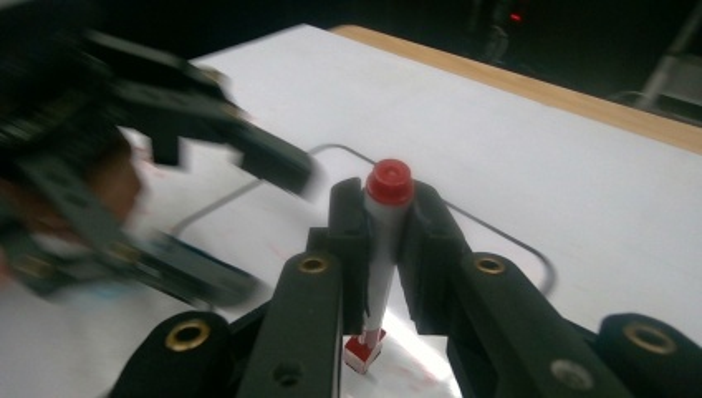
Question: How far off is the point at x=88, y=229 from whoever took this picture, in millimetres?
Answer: 114

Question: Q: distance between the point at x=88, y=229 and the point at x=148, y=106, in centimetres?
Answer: 5.5

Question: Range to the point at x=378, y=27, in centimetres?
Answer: 145.1

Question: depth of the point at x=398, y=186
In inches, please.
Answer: 3.4

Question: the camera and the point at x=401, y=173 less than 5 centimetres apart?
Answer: no

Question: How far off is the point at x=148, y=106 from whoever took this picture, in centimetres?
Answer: 14.2

